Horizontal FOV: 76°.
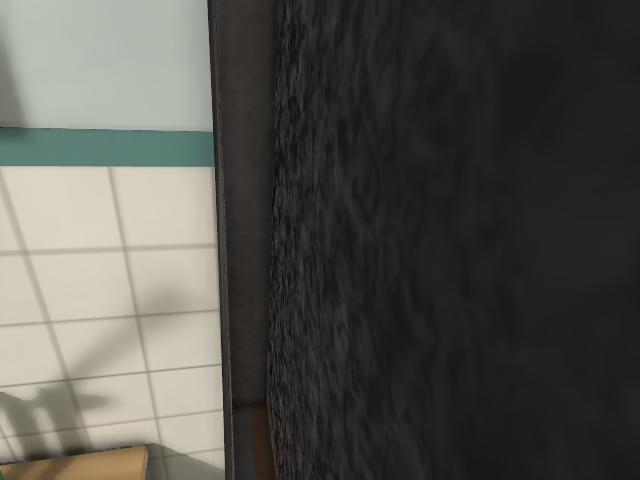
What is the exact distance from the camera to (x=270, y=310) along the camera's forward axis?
1205 millimetres

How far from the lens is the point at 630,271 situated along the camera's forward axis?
0.125 metres

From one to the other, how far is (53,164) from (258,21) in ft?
1.889

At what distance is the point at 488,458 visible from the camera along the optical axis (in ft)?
0.650

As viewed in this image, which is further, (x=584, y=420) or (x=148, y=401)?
(x=148, y=401)

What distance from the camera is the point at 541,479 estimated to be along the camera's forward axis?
6.47 inches

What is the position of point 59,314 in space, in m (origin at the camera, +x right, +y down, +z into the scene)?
(-0.335, 0.096, 0.527)

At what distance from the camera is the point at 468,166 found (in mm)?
205

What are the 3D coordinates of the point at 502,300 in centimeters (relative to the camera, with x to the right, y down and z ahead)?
(8.2, 2.7, 18.4)

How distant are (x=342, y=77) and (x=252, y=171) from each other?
0.627 m

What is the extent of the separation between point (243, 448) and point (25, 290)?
101.6cm

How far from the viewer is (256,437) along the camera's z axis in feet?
4.413

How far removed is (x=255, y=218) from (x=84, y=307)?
58.2cm

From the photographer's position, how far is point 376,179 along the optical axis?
0.330 m

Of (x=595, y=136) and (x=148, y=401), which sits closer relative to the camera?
(x=595, y=136)

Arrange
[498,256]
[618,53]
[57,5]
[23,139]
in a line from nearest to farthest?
[618,53]
[498,256]
[57,5]
[23,139]

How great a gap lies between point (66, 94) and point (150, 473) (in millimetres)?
655

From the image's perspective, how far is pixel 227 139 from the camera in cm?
95.6

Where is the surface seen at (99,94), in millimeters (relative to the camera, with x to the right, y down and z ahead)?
(-220, -145, 408)

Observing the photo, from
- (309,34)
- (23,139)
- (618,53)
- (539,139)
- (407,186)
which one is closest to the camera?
(618,53)

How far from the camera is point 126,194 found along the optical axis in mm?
465

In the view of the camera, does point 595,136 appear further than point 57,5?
No

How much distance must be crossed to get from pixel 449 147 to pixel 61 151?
39.8cm
